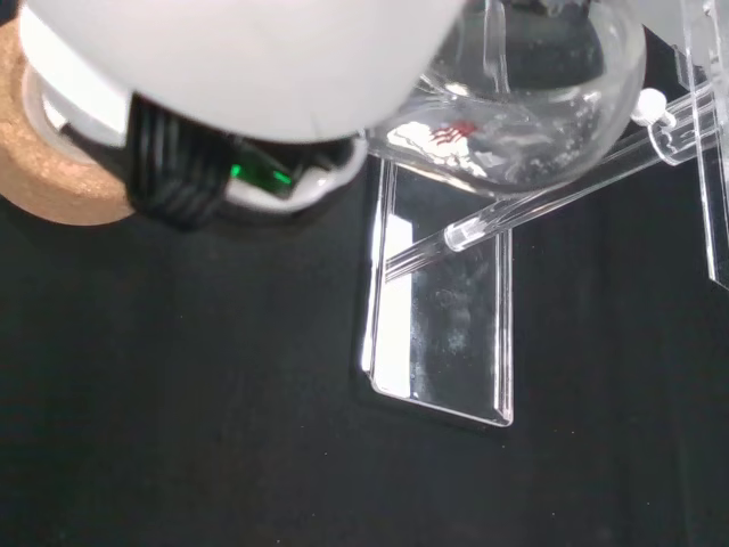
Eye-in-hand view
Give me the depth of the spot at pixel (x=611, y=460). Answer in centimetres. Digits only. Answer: 43.1
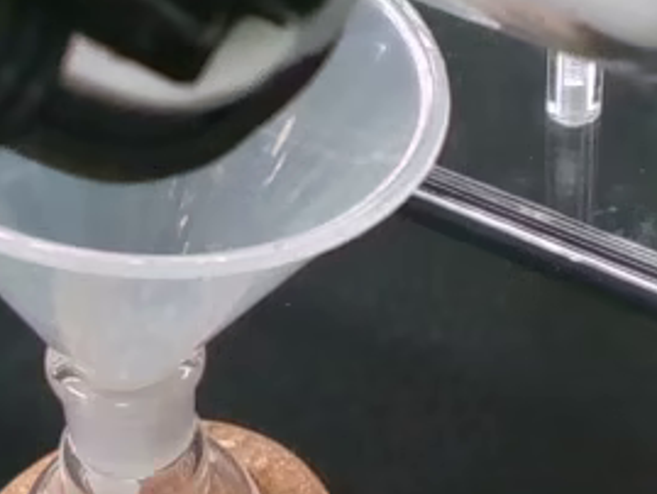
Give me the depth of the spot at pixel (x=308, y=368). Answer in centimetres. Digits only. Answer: 37.3
